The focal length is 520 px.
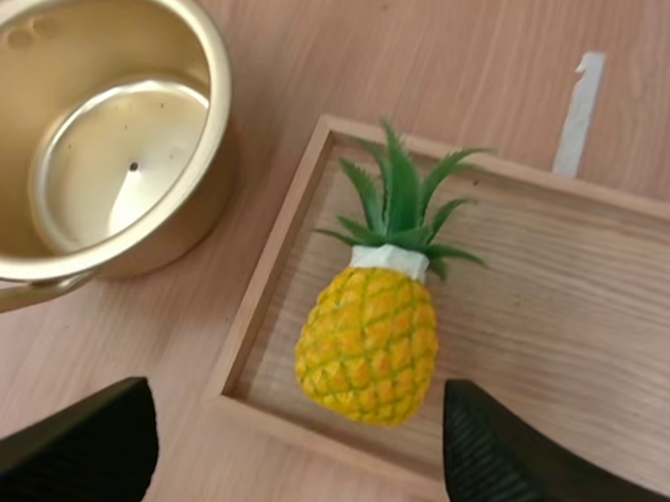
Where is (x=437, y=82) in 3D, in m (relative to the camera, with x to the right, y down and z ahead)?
(0.059, -0.097, 0.299)

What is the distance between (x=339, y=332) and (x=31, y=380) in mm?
194

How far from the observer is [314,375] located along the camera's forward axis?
0.672 ft

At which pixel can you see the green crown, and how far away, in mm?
[395, 207], 223 mm

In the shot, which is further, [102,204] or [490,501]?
[102,204]

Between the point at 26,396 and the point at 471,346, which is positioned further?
the point at 26,396

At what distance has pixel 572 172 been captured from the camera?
268 millimetres

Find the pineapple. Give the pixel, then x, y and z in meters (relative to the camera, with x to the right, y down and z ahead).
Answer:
(368, 341), at (0.013, 0.034, 0.198)

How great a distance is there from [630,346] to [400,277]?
0.117 m

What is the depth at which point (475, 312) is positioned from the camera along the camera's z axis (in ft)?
0.821

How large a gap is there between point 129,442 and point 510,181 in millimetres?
211

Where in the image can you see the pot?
(210,93)

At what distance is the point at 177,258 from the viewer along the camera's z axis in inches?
11.68

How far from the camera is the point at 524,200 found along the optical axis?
0.261 m

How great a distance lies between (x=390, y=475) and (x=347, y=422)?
3.4cm

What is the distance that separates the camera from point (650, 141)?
0.266 metres

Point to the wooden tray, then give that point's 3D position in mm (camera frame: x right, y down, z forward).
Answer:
[623,336], at (134, 40, 235)

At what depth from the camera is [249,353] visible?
0.262 metres

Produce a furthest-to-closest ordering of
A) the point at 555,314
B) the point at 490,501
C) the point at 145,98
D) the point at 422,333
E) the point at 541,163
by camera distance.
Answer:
the point at 145,98, the point at 541,163, the point at 555,314, the point at 422,333, the point at 490,501

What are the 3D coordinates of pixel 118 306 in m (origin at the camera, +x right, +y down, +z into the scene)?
(-0.120, 0.031, 0.295)

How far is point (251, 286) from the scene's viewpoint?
10.15 inches
